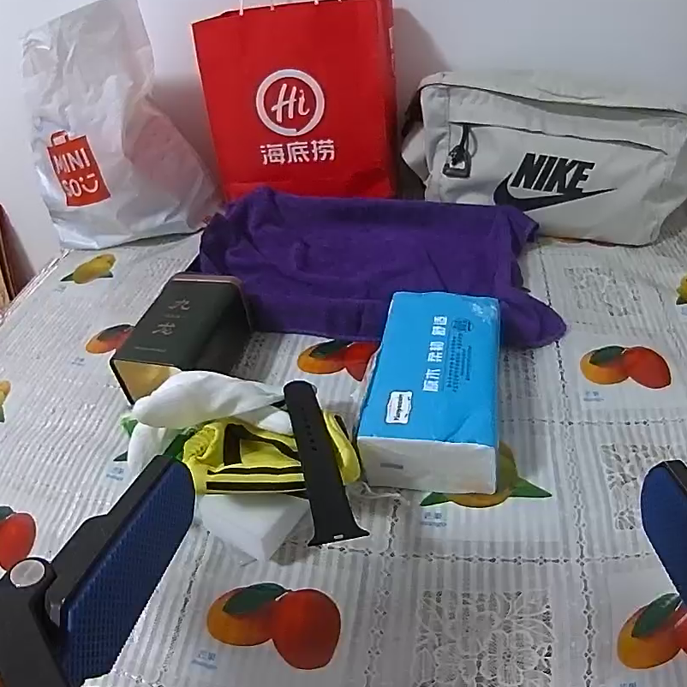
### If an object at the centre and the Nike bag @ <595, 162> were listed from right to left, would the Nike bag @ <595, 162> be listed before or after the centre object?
before

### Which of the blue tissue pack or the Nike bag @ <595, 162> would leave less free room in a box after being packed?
the Nike bag

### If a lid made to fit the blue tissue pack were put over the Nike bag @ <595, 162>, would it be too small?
yes

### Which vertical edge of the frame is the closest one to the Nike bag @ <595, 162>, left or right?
right

